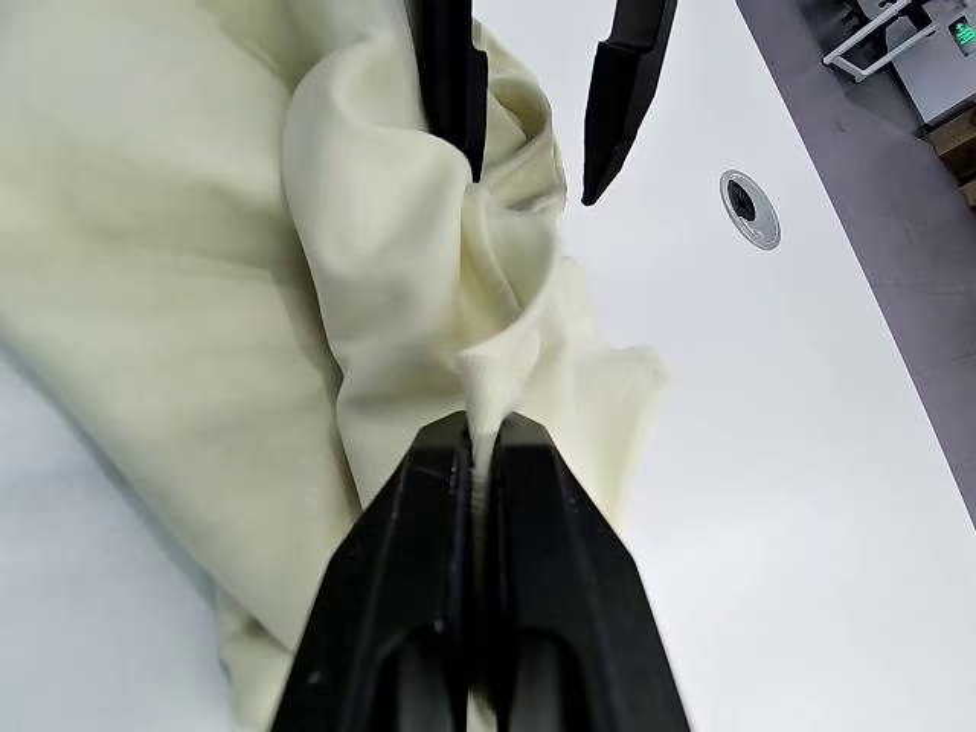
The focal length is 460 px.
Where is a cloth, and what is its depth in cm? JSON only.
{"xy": [160, 298], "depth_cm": 12.2}
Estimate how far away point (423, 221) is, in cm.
12.9
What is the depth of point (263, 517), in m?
0.115
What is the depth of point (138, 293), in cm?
11.9
